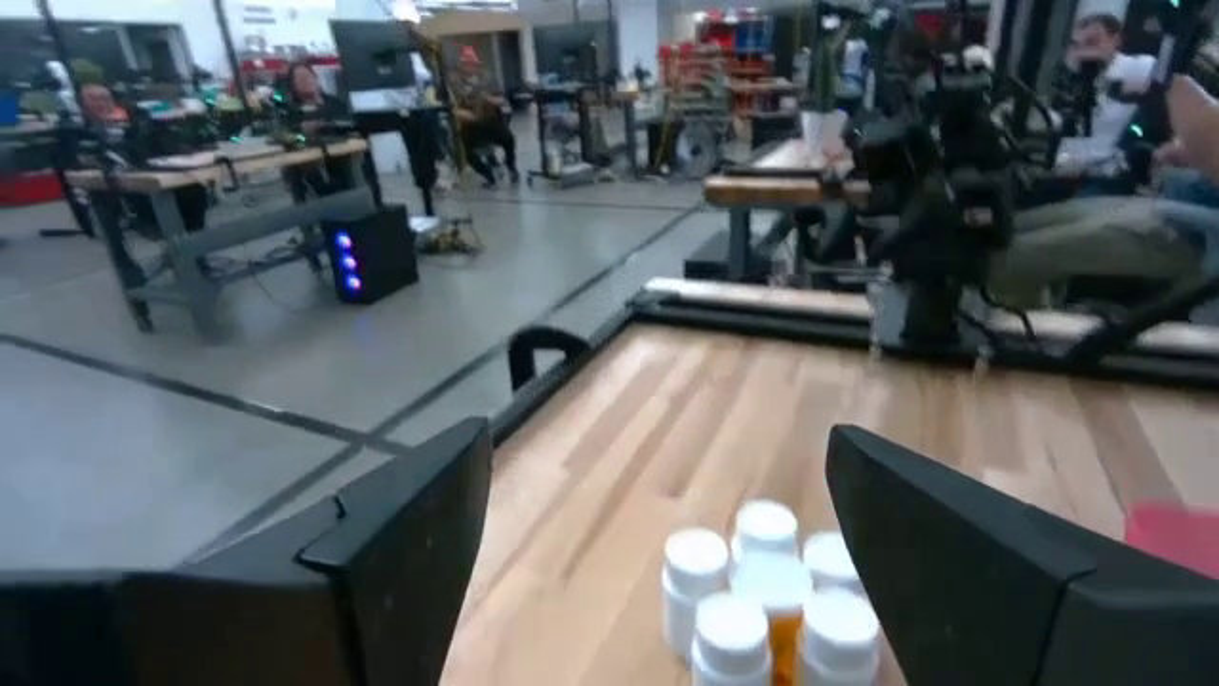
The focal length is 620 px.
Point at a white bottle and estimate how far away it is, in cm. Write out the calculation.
Pixel: (730, 650)
Endpoints: (696, 639), (766, 639)
Span in the image = 766 - 696 = 70 px
Physical span ≈ 3.4 cm
Distance from the camera = focal length · physical span / span in the image = 620 · 3.4 / 70 = 30.1 cm
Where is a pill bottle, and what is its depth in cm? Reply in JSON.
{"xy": [696, 549], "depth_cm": 35.4}
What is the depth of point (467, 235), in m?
4.614
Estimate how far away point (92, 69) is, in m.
3.982
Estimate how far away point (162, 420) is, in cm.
239.7
